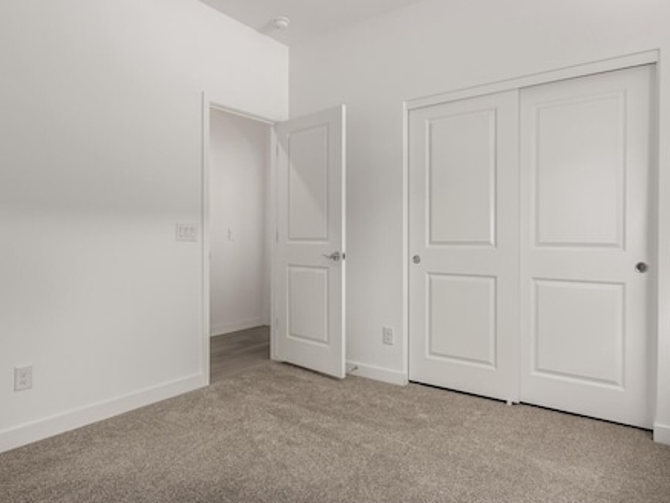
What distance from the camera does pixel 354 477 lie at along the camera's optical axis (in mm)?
2071

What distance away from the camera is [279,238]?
12.8 ft

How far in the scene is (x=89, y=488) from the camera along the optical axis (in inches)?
77.9

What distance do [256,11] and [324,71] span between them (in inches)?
27.5

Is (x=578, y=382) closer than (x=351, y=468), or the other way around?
(x=351, y=468)

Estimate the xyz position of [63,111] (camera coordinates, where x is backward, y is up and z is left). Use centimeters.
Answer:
(-249, 77, 149)

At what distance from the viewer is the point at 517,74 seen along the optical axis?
9.30 feet

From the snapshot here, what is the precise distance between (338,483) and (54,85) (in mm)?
2456

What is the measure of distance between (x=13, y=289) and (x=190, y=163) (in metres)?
1.32

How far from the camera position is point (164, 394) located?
10.0 ft

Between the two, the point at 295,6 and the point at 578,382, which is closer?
the point at 578,382

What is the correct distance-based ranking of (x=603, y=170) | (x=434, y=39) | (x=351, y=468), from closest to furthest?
(x=351, y=468), (x=603, y=170), (x=434, y=39)

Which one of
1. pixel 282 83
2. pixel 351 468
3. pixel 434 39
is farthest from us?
pixel 282 83

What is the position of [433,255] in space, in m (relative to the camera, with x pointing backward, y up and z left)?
(-3.27, -0.02, -0.68)

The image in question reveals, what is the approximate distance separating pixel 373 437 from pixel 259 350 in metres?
2.10

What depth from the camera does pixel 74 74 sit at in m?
2.53

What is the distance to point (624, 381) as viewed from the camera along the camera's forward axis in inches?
103

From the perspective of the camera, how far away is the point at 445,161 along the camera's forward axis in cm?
318

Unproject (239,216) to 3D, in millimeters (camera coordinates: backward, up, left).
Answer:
(-5427, 410, 1116)

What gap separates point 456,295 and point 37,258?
2.51 m

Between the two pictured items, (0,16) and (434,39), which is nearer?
(0,16)

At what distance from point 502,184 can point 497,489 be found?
1750mm

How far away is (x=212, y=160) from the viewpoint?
5078 millimetres
